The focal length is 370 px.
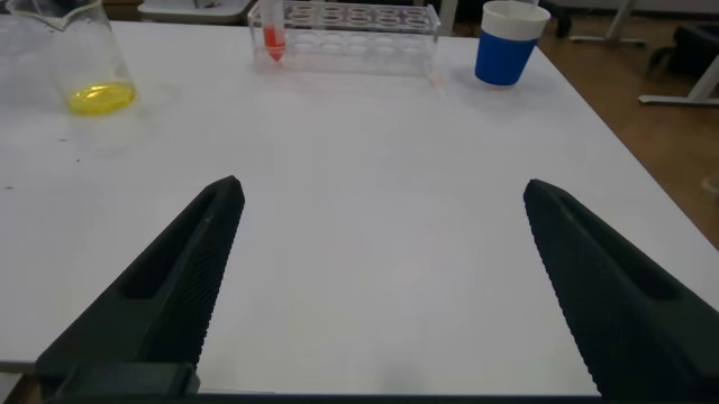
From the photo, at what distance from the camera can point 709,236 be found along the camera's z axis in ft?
4.316

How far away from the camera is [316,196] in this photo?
1.072ft

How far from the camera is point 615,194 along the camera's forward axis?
345 millimetres

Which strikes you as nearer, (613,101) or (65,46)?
(65,46)

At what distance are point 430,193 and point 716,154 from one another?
2117 mm

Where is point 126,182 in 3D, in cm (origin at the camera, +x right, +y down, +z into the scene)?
(-21.1, -2.2, 33.1)

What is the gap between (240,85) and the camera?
0.471 metres

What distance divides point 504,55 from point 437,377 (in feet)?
1.304

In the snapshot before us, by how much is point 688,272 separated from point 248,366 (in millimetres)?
334

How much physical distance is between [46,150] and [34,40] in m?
0.106

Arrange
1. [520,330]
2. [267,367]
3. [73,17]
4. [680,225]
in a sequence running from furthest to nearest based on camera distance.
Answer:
[73,17]
[680,225]
[520,330]
[267,367]

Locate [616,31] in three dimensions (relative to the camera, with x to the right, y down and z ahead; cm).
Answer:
(187.6, -125.7, 260.5)

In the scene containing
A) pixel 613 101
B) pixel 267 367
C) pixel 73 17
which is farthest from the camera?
pixel 613 101

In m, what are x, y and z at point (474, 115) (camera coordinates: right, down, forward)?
(0.142, -0.110, 0.438)

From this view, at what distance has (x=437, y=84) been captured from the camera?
0.493 meters

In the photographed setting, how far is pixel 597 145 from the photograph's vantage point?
0.402 meters

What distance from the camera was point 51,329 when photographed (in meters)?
0.229

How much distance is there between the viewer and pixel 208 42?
57.1 cm

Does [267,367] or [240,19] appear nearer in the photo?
[267,367]

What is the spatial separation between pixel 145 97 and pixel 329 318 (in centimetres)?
37.6

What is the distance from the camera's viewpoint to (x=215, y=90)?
0.461m

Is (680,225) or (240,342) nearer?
(240,342)

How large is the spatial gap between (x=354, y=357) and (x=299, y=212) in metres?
0.132
